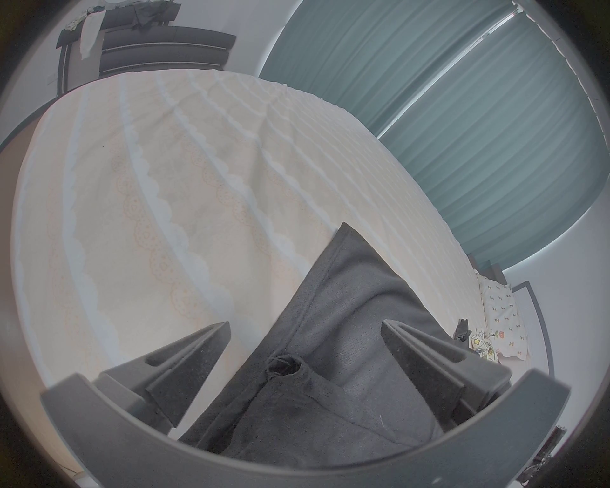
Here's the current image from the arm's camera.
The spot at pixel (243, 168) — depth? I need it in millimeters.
approx. 173 millimeters

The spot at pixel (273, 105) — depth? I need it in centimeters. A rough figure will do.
approx. 32 centimeters

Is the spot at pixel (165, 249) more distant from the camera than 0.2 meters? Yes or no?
no

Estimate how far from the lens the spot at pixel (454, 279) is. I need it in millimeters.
approx. 462 millimeters

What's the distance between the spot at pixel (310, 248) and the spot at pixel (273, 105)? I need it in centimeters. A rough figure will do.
approx. 38 centimeters

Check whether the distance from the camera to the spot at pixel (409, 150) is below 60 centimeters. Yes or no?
no

